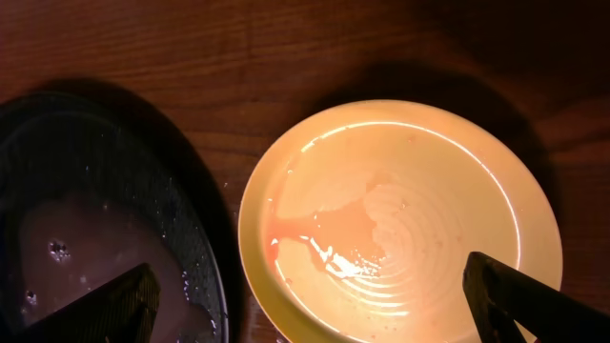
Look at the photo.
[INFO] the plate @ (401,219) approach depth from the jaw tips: 9.5 centimetres
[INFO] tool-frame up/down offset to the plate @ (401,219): down: 3.9 centimetres
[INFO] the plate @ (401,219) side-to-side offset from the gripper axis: right: 6.3 centimetres
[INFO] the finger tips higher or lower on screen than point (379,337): higher
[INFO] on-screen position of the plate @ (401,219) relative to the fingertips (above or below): above
